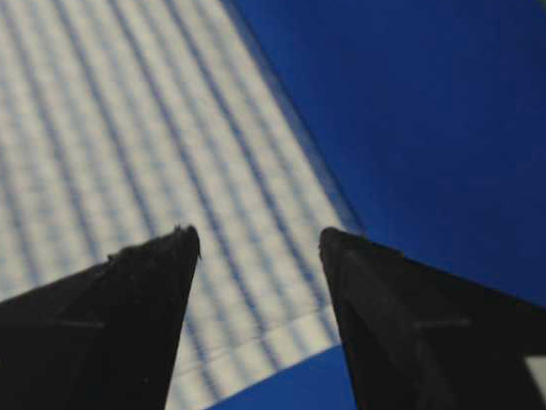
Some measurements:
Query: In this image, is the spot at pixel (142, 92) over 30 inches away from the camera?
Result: No
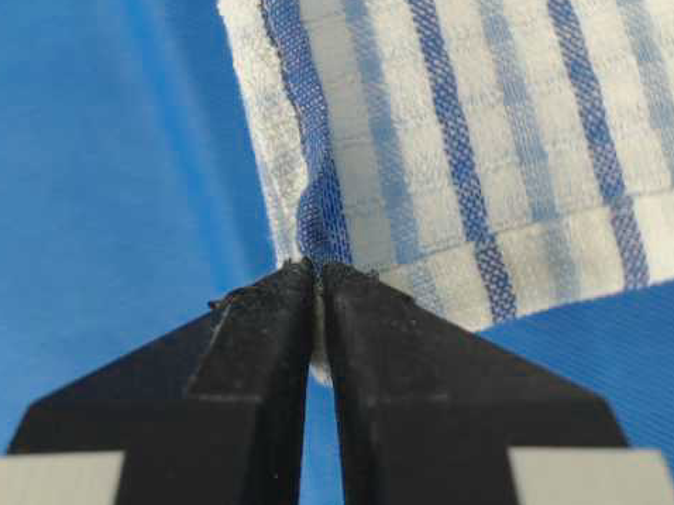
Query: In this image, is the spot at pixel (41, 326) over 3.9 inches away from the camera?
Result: Yes
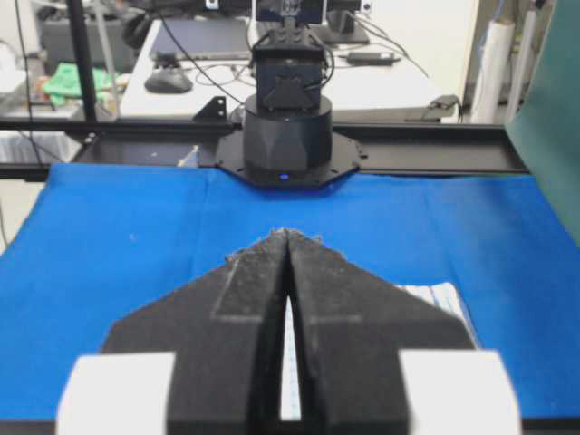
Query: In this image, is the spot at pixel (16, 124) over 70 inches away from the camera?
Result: No
